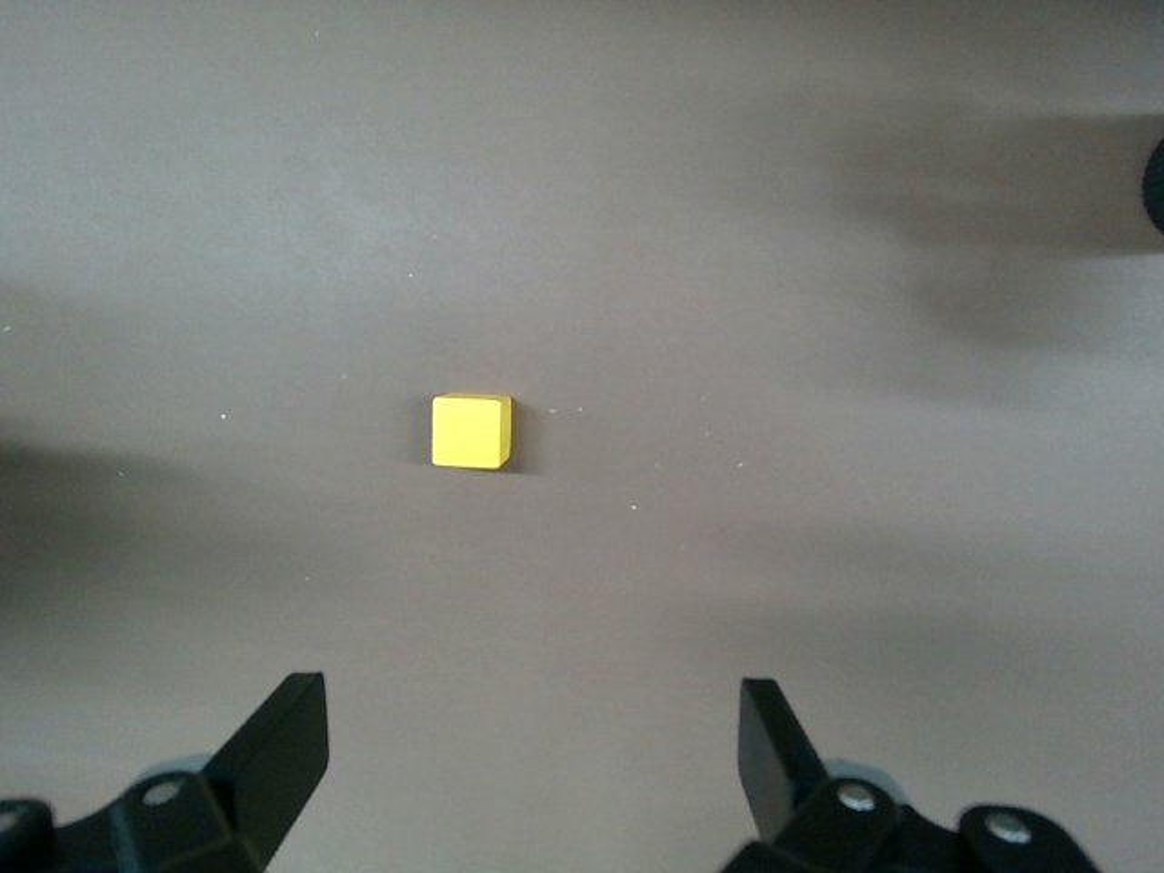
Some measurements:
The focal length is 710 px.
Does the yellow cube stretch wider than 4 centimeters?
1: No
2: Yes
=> 2: Yes
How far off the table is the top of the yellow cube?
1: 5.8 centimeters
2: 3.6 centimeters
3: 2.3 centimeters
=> 1: 5.8 centimeters
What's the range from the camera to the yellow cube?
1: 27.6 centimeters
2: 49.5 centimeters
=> 2: 49.5 centimeters
